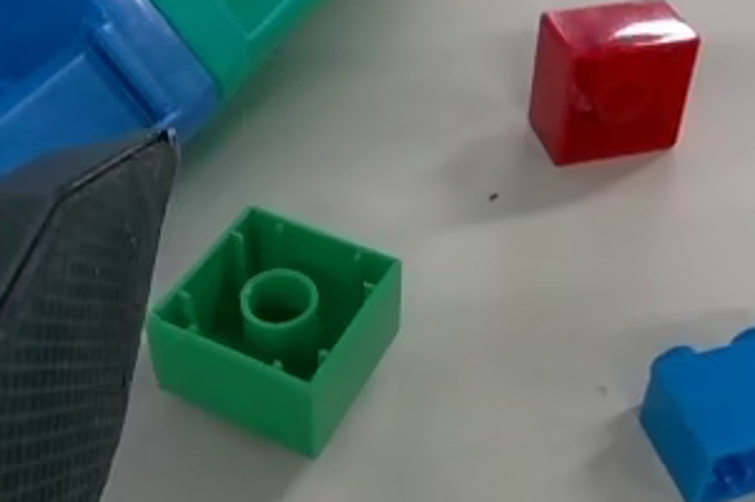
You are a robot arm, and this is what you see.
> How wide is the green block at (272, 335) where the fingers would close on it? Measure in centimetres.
~3.6 centimetres
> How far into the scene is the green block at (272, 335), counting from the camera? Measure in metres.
~0.165 metres
